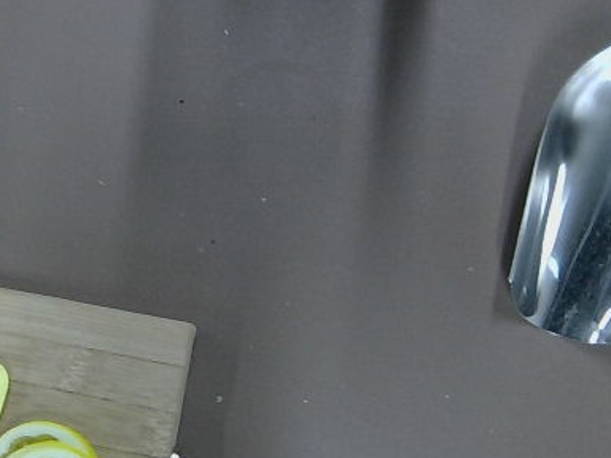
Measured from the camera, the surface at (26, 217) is 15 in away.
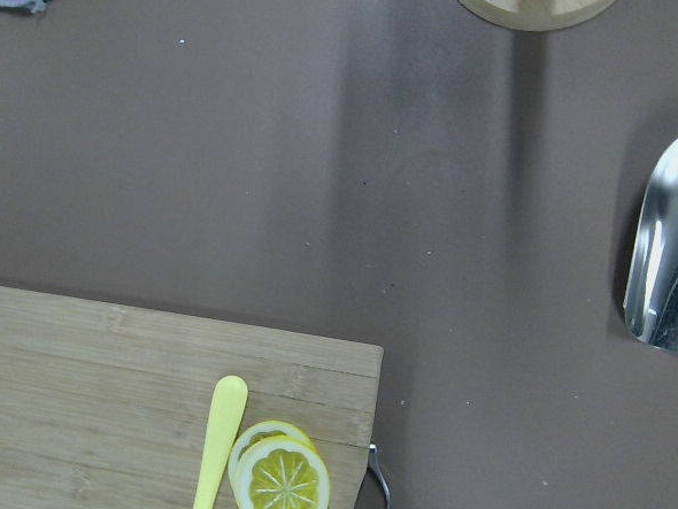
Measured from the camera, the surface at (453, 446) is 14 in away.
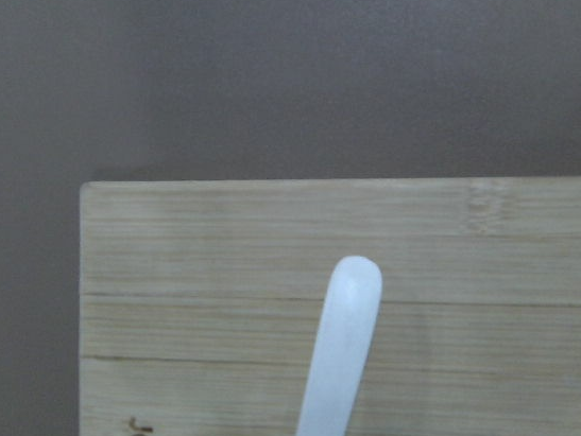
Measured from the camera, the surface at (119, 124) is 8 in away.
